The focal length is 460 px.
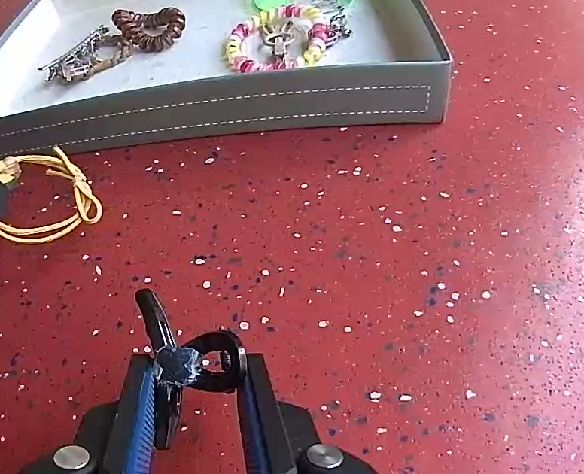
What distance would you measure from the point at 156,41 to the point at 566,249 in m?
0.264

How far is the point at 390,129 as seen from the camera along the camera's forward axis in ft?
0.736

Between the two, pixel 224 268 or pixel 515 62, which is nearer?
pixel 224 268

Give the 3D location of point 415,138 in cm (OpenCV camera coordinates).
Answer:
(6.2, -4.8, 22.0)

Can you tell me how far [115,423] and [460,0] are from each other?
0.359m

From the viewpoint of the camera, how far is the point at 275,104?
0.702 ft

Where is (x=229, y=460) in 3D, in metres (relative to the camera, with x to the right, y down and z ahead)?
(-0.018, 0.073, 0.139)

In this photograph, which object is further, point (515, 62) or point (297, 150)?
point (515, 62)

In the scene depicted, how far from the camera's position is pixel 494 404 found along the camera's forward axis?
143 millimetres

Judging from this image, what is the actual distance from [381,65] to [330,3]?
0.402 ft

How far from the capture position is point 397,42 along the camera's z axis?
0.264m

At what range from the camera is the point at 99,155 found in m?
0.234

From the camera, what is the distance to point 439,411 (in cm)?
14.4

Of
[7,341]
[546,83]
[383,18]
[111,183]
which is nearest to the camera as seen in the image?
[7,341]

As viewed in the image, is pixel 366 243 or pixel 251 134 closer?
pixel 366 243

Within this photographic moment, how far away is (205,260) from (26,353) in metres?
0.086

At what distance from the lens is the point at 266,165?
0.216 m

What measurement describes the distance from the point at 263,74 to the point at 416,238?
3.83 inches

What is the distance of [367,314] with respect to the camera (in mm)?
168

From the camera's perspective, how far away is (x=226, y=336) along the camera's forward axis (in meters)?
0.119

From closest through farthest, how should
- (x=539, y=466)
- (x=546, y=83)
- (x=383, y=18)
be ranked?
1. (x=539, y=466)
2. (x=546, y=83)
3. (x=383, y=18)

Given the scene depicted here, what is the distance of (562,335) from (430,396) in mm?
60

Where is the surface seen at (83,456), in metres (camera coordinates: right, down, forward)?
(-0.035, 0.039, 0.068)
